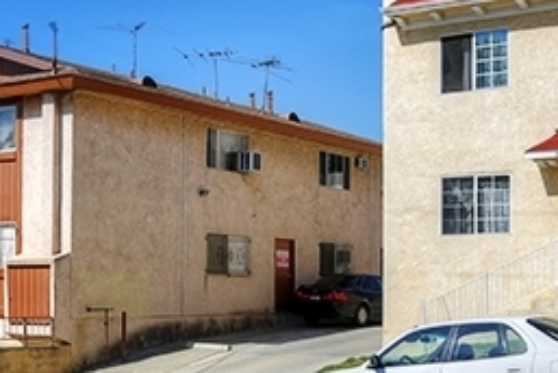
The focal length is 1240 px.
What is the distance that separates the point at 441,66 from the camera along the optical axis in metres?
23.6

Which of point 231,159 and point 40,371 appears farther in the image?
point 231,159

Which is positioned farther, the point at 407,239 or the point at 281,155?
the point at 281,155

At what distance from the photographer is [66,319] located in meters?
25.9

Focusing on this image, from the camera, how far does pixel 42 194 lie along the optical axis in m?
26.9

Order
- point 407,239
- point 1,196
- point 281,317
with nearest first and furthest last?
1. point 407,239
2. point 1,196
3. point 281,317

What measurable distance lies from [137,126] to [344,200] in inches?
367

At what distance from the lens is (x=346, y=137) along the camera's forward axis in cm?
3558

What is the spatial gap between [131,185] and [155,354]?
152 inches

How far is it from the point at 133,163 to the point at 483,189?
349 inches

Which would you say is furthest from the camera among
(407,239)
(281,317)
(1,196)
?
(281,317)

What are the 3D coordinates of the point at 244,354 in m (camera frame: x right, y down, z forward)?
(-0.73, 3.54, 26.10)

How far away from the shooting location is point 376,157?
37.4m

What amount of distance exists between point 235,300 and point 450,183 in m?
9.62

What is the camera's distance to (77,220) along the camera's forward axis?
26619mm

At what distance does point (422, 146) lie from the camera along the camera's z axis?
23.6 meters

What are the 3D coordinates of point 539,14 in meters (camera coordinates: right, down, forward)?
(4.72, -3.13, 22.37)

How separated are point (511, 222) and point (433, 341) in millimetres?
9652

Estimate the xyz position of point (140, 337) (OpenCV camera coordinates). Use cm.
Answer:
(-314, 341, 2804)

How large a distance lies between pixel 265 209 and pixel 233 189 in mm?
1554

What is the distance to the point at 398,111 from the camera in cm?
2389

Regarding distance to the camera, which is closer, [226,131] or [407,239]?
[407,239]

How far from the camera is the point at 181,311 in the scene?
96.6 ft
